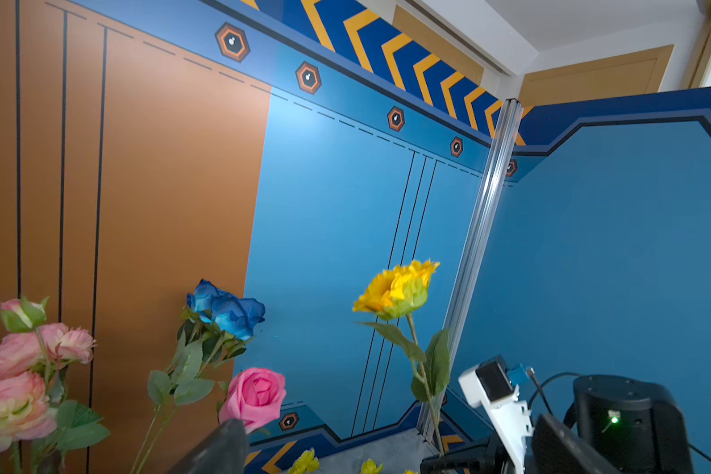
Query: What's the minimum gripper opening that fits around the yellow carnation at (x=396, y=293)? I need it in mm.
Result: approximately 45 millimeters
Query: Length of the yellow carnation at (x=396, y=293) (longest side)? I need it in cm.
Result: approximately 9.0 centimeters
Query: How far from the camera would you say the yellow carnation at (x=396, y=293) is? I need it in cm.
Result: approximately 29.2 centimeters
